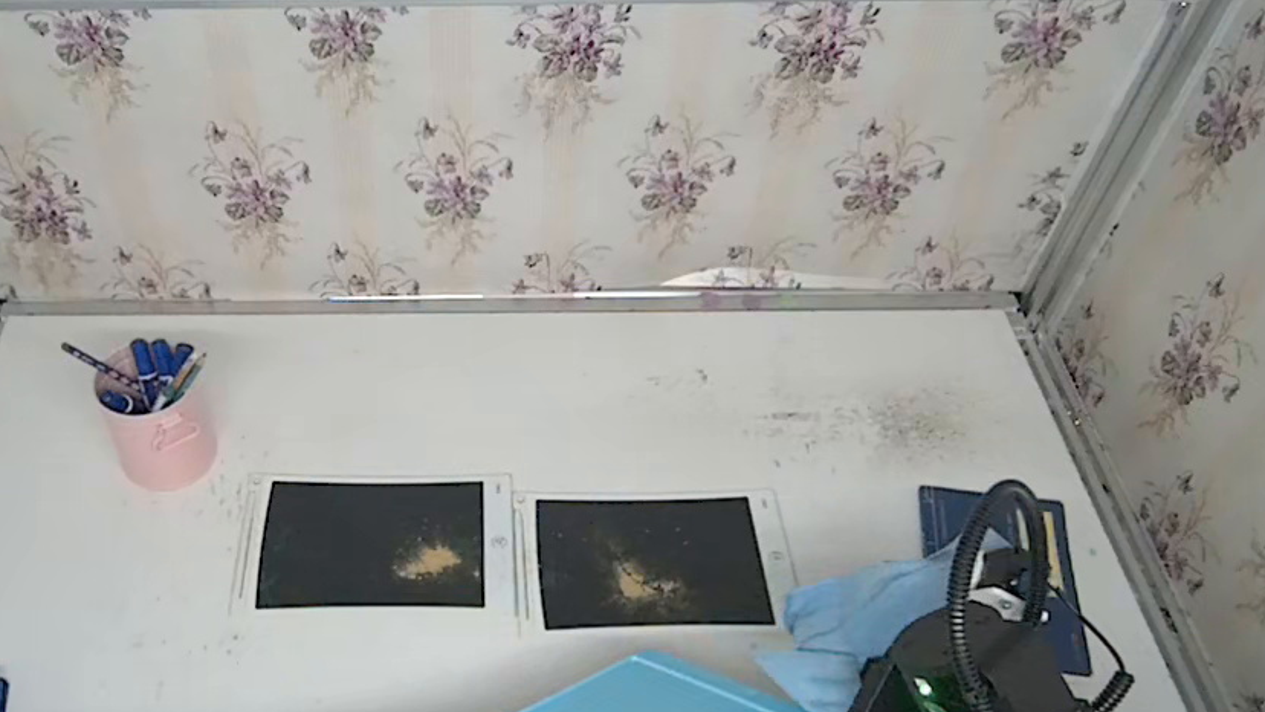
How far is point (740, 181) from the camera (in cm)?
118.4
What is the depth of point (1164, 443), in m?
1.091
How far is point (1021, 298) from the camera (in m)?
1.280
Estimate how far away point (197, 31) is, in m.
1.035
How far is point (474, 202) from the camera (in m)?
1.188
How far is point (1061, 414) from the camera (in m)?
1.173
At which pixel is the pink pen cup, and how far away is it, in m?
(168, 446), 1.019 m
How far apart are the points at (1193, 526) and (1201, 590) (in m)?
0.060
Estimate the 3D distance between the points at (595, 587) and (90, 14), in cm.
69.4
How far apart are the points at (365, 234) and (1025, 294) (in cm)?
75.3
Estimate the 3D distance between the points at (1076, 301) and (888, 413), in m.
0.284
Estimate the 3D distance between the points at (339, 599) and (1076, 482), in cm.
72.2
